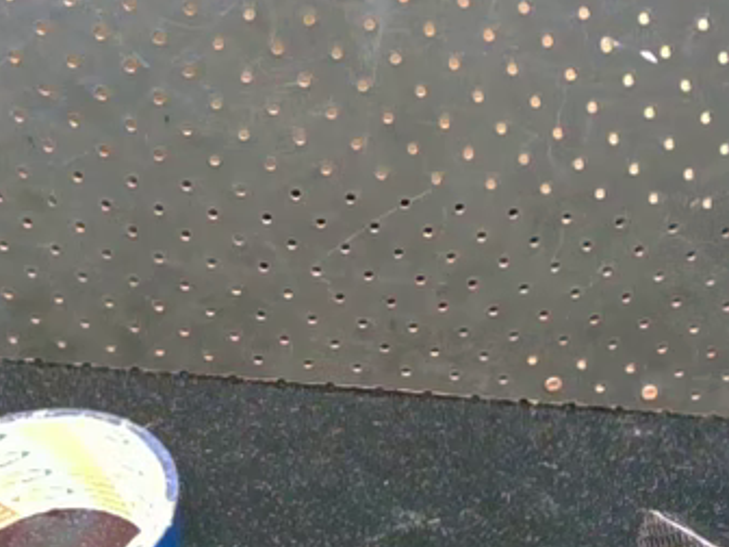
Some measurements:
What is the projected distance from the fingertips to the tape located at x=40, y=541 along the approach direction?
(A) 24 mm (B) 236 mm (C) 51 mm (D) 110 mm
D

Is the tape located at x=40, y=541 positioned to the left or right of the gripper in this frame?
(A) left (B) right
A

